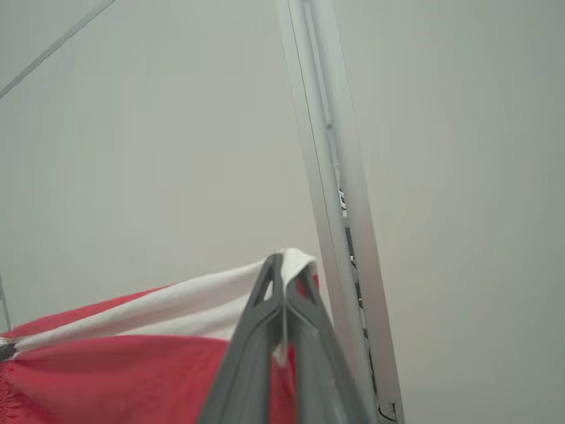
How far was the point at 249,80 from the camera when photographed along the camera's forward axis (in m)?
0.423

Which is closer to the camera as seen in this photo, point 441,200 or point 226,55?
point 441,200

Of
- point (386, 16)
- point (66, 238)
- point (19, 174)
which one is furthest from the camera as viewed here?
point (19, 174)

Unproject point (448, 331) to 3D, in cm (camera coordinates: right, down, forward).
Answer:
(20.0, 14.5, 33.7)

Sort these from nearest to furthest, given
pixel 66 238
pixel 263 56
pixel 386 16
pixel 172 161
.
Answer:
pixel 386 16, pixel 263 56, pixel 172 161, pixel 66 238

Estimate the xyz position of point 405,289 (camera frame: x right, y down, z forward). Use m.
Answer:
(0.155, 0.099, 0.361)

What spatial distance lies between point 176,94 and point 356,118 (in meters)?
0.289

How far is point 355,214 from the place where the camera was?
0.375 meters

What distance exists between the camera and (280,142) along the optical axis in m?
0.410

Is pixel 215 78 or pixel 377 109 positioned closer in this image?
pixel 377 109

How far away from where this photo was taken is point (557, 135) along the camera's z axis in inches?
11.63

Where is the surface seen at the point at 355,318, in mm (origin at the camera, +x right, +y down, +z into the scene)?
(99, 144, 383)

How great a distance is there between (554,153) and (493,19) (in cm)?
15.5

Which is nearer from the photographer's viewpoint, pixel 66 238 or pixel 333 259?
pixel 333 259

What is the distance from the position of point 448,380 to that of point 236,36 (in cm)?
53.4

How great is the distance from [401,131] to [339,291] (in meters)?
0.215

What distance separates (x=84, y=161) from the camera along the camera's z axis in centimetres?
57.0

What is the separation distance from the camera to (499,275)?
31.2 centimetres

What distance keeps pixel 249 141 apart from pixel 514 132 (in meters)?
0.317

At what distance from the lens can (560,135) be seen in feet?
0.966

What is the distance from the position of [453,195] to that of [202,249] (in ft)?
1.200

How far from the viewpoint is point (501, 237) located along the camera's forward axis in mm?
316

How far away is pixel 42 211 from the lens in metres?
0.638
